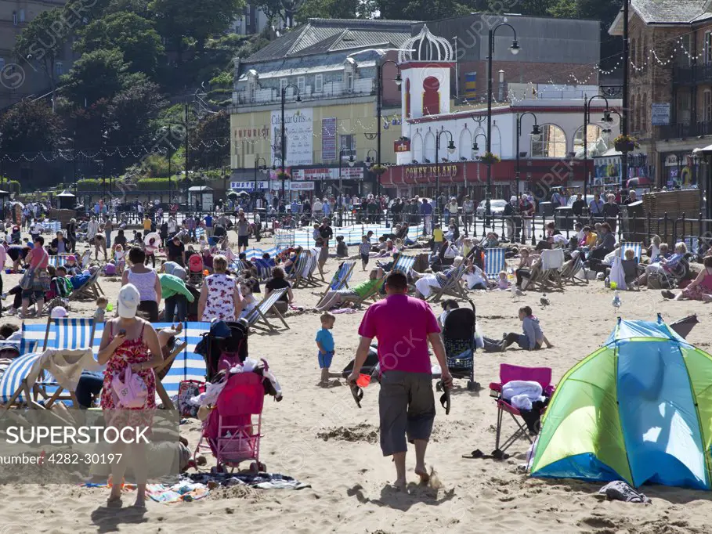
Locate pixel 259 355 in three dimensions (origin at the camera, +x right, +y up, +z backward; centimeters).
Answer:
(-115, -105, -1378)

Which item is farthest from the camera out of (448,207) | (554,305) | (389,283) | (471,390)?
(448,207)

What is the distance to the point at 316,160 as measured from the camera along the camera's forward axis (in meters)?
77.9

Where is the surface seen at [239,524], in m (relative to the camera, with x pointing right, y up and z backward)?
(-0.72, -1.58, -7.08)

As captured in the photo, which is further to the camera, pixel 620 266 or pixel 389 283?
pixel 620 266

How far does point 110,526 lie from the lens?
22.9 feet

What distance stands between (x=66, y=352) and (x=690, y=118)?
4176cm

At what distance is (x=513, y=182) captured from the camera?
56.3m

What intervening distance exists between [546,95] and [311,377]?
1948 inches

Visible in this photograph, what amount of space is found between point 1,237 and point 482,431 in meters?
39.2

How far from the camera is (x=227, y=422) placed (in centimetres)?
816

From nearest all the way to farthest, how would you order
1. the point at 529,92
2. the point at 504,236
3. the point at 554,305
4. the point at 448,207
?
the point at 554,305
the point at 504,236
the point at 448,207
the point at 529,92

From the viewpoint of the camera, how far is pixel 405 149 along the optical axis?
6501 centimetres

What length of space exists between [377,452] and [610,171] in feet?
140

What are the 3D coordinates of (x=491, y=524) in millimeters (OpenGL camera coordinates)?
(836, -1592, -7117)

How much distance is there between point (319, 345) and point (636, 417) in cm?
433

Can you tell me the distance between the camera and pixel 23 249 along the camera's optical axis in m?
27.0

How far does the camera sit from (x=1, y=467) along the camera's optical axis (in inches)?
327

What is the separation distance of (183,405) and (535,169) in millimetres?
47177

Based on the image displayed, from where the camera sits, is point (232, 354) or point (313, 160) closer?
point (232, 354)

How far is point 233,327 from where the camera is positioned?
936cm

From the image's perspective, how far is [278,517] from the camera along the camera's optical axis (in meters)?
7.24

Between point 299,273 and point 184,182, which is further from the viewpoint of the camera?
point 184,182
